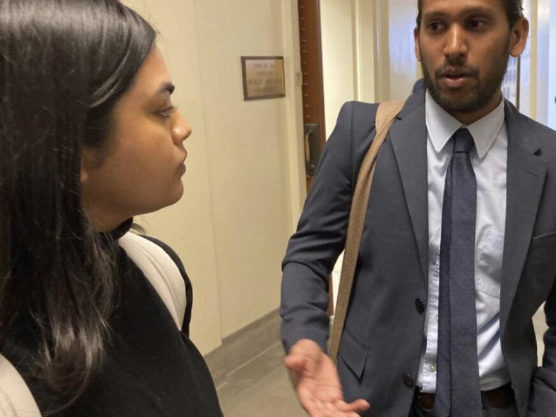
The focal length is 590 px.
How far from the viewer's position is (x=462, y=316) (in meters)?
1.23

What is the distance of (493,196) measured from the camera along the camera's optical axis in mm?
1253

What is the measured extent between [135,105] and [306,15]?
3.06 meters

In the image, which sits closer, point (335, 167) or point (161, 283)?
point (161, 283)

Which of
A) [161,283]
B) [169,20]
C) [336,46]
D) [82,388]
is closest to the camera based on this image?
[82,388]

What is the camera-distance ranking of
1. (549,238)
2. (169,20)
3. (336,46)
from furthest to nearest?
(336,46) → (169,20) → (549,238)

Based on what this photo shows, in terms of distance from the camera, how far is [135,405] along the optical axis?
0.86 meters

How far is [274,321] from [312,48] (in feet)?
5.76

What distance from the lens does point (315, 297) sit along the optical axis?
1304 millimetres

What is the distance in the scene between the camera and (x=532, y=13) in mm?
7821

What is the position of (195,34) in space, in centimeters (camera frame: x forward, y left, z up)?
(301, 42, 88)

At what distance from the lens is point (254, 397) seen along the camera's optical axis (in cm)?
319

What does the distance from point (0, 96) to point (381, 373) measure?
923mm

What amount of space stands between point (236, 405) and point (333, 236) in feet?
6.62

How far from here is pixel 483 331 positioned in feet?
4.11

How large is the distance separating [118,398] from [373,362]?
24.5 inches

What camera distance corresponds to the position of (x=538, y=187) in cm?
122

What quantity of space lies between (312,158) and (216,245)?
924mm

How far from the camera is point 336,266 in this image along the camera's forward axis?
5.23 meters

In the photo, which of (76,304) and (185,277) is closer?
(76,304)

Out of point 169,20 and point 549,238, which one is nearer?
point 549,238

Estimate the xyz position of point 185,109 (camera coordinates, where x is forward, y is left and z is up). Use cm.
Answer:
(298, 46, 49)

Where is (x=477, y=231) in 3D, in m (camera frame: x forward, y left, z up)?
(1.24, -0.43, -0.05)
